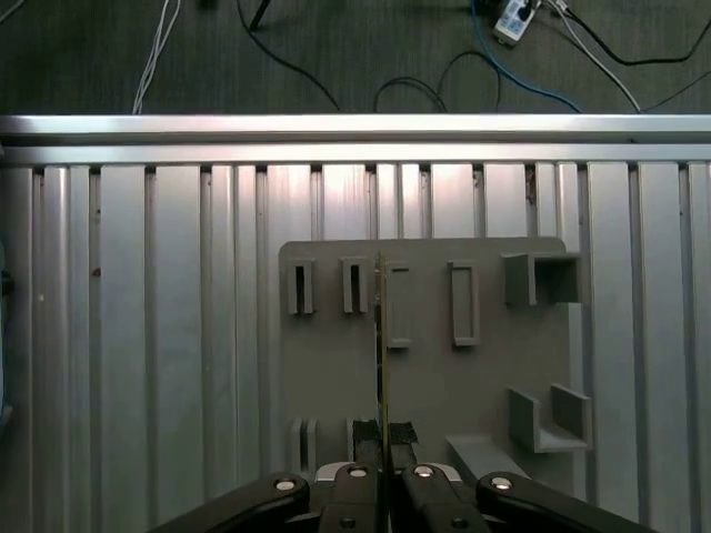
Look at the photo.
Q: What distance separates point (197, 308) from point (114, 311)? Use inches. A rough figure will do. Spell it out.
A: two inches
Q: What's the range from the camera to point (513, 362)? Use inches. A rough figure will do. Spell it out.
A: twelve inches
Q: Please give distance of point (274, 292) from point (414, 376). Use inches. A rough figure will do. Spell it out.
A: five inches
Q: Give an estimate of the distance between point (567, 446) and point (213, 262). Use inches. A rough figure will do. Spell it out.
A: ten inches
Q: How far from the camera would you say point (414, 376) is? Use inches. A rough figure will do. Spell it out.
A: twelve inches
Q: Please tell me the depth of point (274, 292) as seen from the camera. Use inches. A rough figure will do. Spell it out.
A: twelve inches
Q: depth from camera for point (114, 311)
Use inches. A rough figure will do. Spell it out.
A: twelve inches
